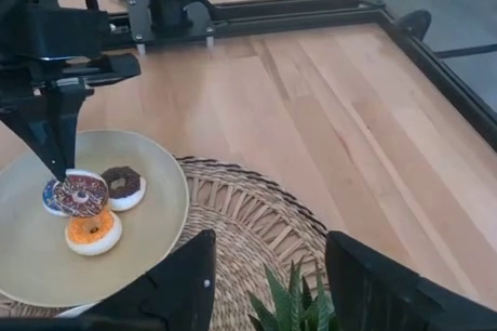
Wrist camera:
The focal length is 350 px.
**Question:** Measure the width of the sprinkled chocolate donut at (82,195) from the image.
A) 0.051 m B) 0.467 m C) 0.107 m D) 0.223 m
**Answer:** A)

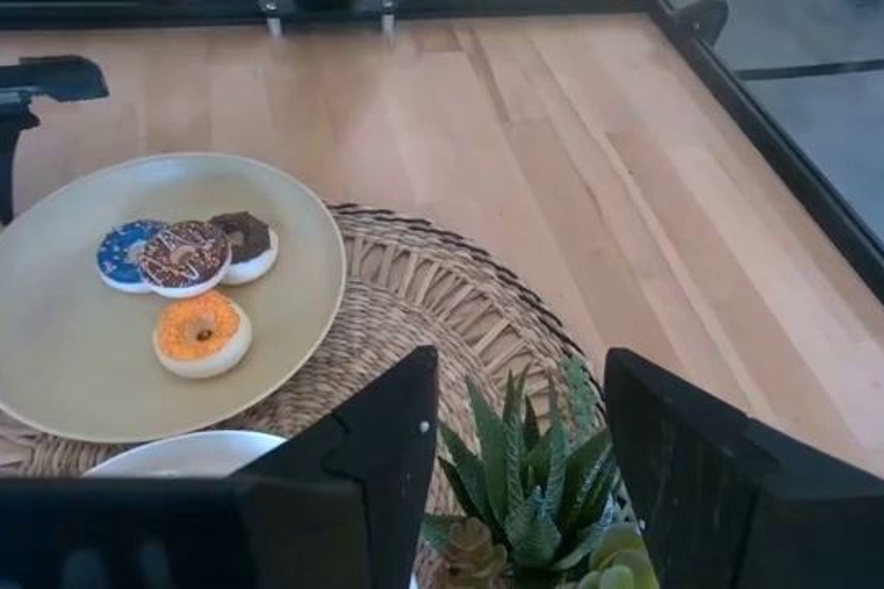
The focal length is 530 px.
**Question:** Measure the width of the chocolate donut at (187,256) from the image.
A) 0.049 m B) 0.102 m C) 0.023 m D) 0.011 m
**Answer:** A)

